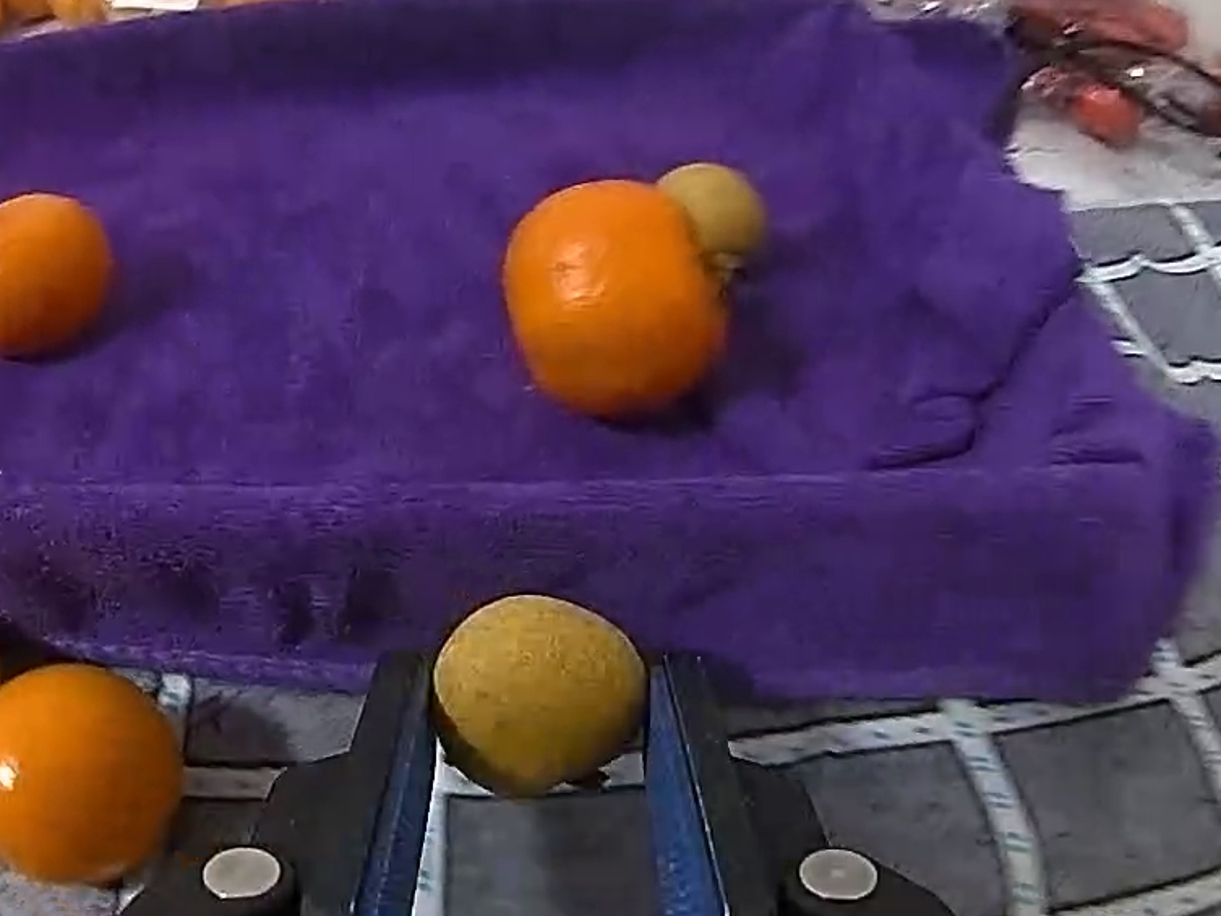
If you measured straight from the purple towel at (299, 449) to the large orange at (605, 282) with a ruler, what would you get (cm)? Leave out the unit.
7

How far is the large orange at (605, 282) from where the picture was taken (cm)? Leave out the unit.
17

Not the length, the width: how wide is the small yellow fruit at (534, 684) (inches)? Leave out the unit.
1

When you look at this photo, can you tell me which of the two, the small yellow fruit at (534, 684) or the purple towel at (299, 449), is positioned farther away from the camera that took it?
purple towel

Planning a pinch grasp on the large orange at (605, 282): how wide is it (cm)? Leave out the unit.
4

